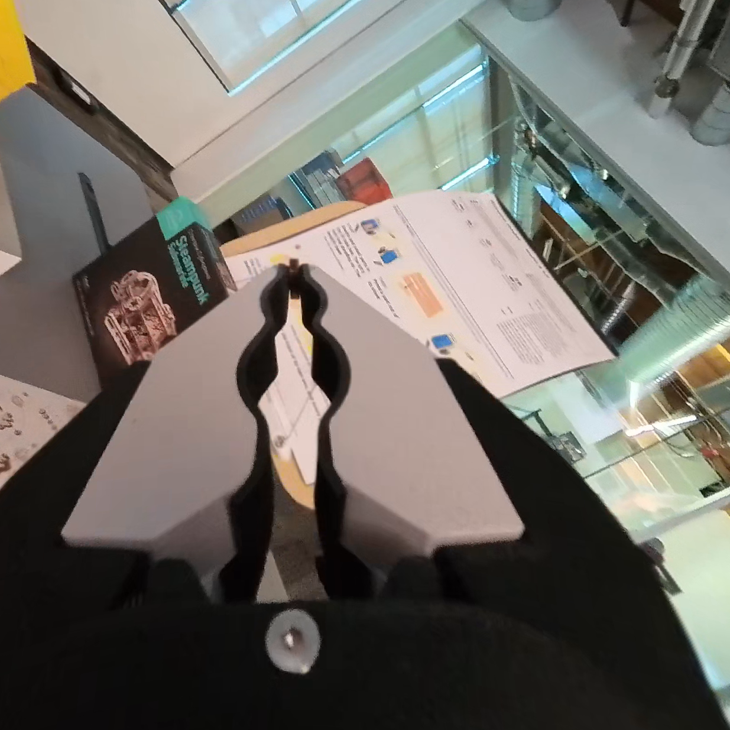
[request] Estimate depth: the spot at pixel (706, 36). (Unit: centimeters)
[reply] roughly 233.8 cm
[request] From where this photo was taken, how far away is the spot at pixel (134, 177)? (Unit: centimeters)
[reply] roughly 81.4 cm
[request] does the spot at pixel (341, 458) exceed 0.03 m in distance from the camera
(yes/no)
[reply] yes
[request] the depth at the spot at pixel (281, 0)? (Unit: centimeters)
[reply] roughly 280.6 cm
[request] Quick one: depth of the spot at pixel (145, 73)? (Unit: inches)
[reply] roughly 106.0 in
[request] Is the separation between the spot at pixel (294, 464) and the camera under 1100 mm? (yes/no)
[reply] yes
